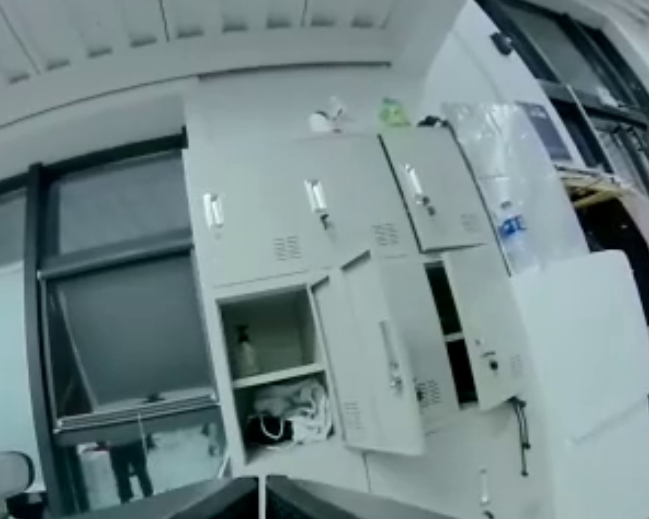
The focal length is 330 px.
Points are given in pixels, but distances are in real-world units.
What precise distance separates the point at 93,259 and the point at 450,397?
1595 millimetres

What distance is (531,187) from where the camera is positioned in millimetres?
1144

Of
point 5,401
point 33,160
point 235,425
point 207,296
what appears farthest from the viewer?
point 33,160

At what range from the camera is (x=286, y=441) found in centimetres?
82.8

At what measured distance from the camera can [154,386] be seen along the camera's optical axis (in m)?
1.429

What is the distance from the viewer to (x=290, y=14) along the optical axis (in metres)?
1.633

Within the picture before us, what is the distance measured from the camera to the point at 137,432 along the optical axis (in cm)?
116.8

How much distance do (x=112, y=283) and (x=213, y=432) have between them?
3.026 feet

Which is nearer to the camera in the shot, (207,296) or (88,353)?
(207,296)

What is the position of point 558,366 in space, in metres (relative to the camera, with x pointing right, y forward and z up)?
(0.680, 0.849, -0.278)

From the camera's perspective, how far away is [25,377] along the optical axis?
3.728 feet

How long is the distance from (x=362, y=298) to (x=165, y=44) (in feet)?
5.653

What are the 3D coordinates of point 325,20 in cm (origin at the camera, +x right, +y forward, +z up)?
(5.1, 174.0, 135.4)

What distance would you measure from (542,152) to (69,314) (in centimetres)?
226.9

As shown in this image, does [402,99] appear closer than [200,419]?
No

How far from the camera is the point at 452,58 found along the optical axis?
2107 mm

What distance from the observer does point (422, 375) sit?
826 millimetres

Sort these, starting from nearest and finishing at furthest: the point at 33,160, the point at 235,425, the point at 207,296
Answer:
the point at 235,425, the point at 207,296, the point at 33,160

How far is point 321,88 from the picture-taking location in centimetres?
172.9

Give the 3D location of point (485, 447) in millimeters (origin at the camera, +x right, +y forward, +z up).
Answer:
(461, 796, -492)

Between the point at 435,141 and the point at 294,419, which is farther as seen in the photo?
the point at 435,141

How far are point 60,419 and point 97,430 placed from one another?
20.5 cm

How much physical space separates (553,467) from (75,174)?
258.2 cm
